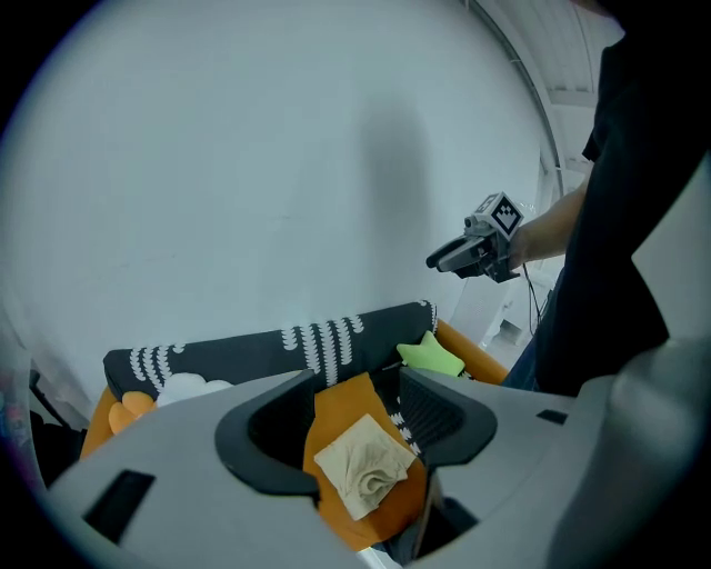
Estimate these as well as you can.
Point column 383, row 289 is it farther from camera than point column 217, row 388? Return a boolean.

True

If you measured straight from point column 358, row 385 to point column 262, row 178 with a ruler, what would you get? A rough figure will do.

72 centimeters

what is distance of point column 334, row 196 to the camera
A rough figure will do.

46 centimeters

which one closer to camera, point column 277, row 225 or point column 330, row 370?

Point column 277, row 225

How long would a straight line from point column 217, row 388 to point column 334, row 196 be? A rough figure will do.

71 centimeters

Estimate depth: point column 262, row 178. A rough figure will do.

35 centimeters

